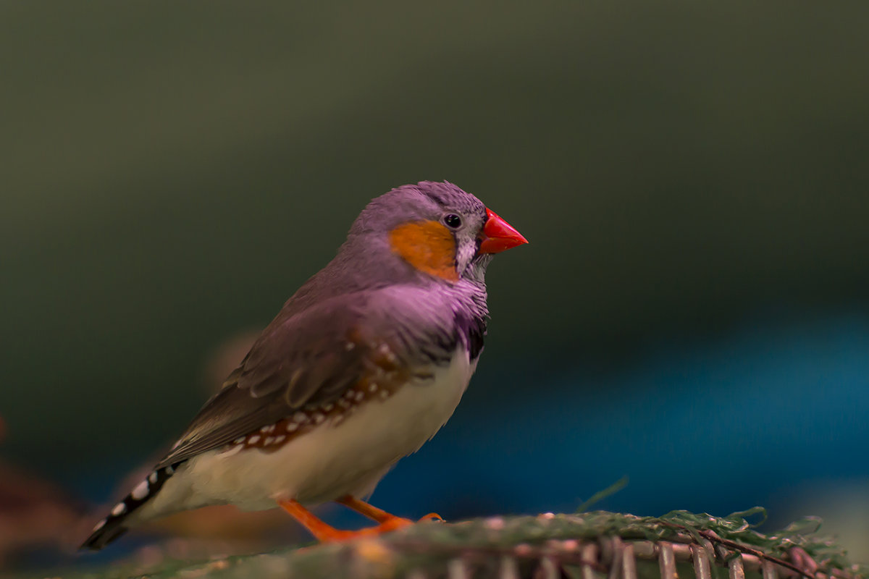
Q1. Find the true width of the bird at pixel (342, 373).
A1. ~4.6 centimetres

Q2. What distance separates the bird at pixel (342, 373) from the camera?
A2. ~20.0 centimetres

